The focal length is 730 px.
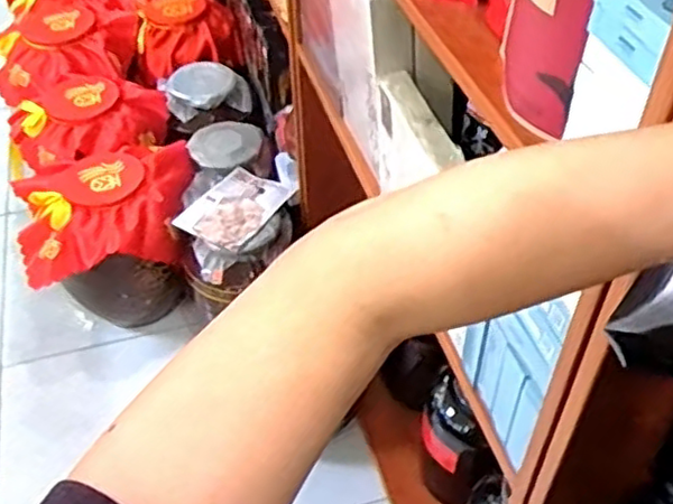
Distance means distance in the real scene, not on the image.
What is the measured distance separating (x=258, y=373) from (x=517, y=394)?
20.82 inches

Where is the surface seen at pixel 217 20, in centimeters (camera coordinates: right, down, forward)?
(-32.8, -63.4, 199.4)

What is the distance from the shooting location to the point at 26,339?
5.323 ft

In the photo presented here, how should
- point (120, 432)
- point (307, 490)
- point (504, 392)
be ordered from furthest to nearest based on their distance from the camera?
1. point (307, 490)
2. point (504, 392)
3. point (120, 432)

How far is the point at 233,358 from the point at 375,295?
0.059m

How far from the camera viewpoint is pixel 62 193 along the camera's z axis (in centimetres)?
152.7

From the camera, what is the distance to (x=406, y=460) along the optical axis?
1518 millimetres

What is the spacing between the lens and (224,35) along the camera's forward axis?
2004 mm

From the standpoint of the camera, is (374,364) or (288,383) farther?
(374,364)

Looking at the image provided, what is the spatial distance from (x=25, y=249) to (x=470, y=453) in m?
0.970

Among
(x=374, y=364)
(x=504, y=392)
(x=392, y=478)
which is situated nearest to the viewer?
(x=374, y=364)

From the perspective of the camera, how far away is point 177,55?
1.954 meters

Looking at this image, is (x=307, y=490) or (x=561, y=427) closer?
(x=561, y=427)

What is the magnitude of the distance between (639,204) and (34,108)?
1.646 meters

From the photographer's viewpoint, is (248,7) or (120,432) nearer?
(120,432)

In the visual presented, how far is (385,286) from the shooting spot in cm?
27.8

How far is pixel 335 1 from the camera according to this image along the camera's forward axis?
1040mm

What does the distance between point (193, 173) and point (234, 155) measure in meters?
0.107

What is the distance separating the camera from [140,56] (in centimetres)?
194.8

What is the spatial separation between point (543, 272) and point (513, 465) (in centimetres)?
54.2

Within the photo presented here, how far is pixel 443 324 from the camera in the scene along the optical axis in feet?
0.977

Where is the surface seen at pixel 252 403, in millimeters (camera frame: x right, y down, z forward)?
(-30, 54, 257)

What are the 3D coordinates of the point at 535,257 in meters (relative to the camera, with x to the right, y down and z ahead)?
(0.075, 0.002, 0.275)
